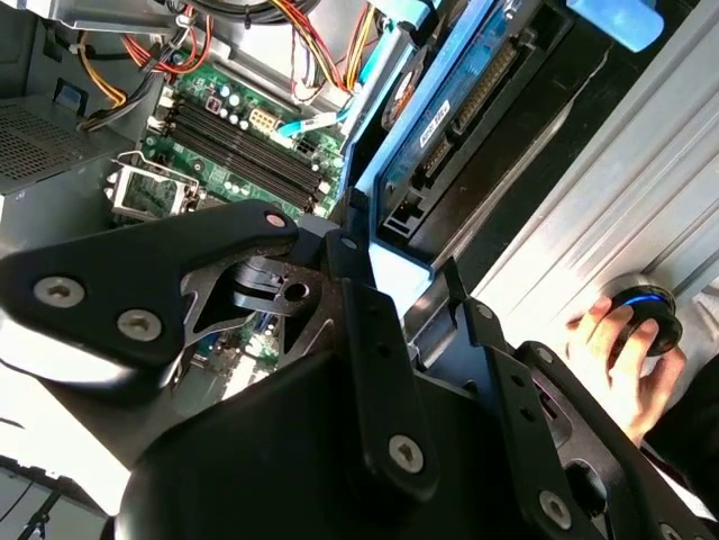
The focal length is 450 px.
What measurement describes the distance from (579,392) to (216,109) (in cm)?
33.8

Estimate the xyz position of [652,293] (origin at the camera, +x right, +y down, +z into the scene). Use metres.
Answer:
(0.267, 0.023, 0.399)

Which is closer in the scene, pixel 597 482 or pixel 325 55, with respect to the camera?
pixel 597 482

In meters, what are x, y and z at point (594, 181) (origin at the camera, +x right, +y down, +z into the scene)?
(0.207, -0.075, 0.386)

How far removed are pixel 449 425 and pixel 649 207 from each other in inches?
15.86

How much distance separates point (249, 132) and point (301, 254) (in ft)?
0.94

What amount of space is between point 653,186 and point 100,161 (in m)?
0.46

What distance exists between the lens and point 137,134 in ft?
1.26

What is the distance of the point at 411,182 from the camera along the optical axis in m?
0.15

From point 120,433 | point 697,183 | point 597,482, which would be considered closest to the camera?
point 120,433

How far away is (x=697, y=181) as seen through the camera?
0.38 metres

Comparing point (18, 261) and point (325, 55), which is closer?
point (18, 261)

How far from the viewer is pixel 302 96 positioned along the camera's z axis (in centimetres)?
34.8

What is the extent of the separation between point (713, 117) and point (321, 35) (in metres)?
0.32

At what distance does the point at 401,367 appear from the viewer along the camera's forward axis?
8.1cm

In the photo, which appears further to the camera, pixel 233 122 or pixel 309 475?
pixel 233 122

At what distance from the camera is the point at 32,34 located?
1.152 feet

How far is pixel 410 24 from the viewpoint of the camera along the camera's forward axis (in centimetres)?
16.0

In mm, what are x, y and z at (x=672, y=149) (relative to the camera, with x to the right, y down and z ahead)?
(264, -99, 368)

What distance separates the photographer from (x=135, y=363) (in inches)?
2.46

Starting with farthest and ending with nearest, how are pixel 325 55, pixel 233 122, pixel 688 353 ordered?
1. pixel 688 353
2. pixel 233 122
3. pixel 325 55

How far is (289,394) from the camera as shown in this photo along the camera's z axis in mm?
73

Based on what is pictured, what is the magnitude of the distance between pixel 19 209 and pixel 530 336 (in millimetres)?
450
